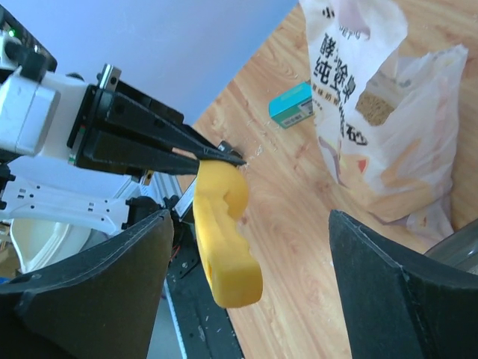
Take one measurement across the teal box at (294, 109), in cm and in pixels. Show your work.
Physical span: about 5.7 cm
Edges: (286, 93), (300, 120)
Apparent span = sqrt((300 - 286)^2 + (120 - 93)^2) = 30 px
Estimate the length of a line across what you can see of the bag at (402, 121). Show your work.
Physical span: about 16.1 cm
Edges: (314, 121), (458, 121)
Apparent span = 458 - 314 = 144 px
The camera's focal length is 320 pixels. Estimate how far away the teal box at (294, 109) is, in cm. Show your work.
Distance = focal length * physical span / apparent span = 320 * 5.7 / 30 = 60.8 cm
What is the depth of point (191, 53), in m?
0.772
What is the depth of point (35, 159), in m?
0.792
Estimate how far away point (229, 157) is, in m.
0.276
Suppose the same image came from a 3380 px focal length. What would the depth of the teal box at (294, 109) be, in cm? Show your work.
Distance = focal length * physical span / apparent span = 3380 * 5.7 / 30 = 642.2 cm
